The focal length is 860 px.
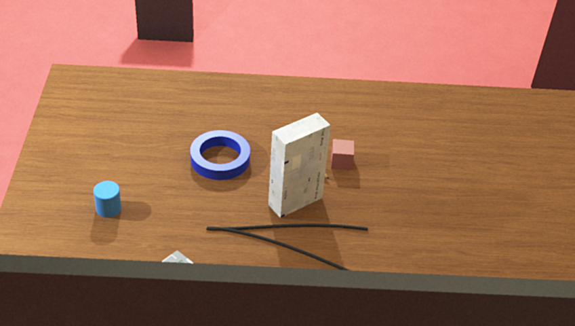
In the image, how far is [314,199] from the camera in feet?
4.981

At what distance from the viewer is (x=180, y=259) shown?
1373 mm

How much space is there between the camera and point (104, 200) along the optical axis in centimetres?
144.0

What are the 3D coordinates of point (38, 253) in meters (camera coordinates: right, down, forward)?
(-0.405, 0.147, 1.403)

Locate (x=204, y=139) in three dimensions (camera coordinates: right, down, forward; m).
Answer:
(-0.153, -0.043, 1.591)

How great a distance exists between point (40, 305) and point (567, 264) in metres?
0.954

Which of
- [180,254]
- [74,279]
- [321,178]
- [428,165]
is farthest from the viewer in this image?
[428,165]

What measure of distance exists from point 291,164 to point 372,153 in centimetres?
26.0

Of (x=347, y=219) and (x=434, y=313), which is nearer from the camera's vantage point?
(x=434, y=313)

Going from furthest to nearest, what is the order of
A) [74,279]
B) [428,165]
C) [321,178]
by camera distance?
[428,165], [321,178], [74,279]

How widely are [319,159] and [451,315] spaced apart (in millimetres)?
679

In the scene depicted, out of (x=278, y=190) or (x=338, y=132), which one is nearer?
(x=278, y=190)

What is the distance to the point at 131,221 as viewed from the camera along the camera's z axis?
146.6 centimetres

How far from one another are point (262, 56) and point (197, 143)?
136.8 cm

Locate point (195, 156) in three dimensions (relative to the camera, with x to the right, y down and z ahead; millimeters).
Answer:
(-166, -12, 1557)

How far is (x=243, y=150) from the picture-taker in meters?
1.575

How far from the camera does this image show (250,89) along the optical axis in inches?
68.67

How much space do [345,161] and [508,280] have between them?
2.620 feet

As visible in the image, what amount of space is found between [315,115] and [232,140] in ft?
0.745

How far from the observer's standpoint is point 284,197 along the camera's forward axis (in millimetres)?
1460

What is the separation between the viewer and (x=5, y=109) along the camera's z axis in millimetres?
2637

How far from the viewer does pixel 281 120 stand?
167.9 cm

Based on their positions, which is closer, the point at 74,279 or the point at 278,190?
the point at 74,279
